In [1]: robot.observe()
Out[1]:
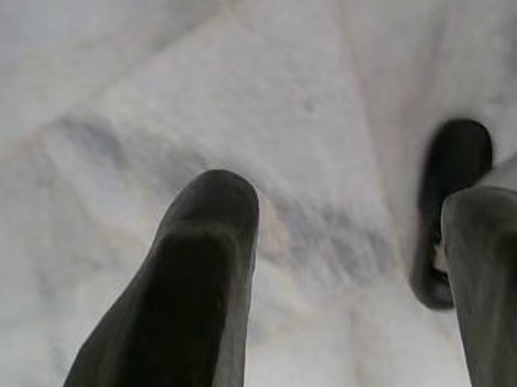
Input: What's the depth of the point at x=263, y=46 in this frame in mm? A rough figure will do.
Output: 621 mm.
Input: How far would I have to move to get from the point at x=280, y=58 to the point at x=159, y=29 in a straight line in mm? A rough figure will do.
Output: 134 mm.
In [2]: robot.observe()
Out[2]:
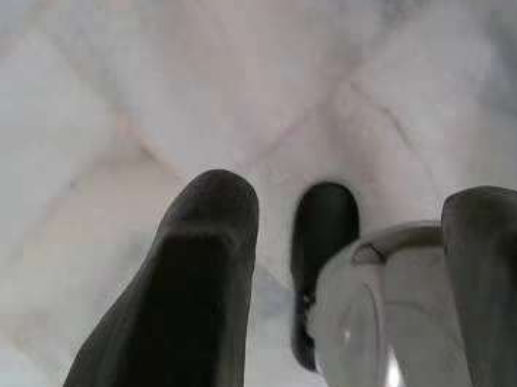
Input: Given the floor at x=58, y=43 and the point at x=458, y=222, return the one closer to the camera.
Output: The point at x=458, y=222.
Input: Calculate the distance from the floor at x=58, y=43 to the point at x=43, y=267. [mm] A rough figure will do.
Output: 239 mm.
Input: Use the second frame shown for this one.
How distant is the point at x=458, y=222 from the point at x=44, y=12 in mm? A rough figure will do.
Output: 635 mm.
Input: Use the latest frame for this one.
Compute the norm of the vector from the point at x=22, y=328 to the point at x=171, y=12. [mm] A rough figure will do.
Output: 371 mm.
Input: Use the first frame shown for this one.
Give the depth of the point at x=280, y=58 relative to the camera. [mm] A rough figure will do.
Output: 620 mm.
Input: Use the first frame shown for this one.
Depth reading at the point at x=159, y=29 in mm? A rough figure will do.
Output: 639 mm.
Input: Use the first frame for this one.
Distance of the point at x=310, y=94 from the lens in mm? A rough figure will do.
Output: 618 mm.
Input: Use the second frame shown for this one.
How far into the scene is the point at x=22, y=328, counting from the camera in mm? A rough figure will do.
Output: 662 mm.
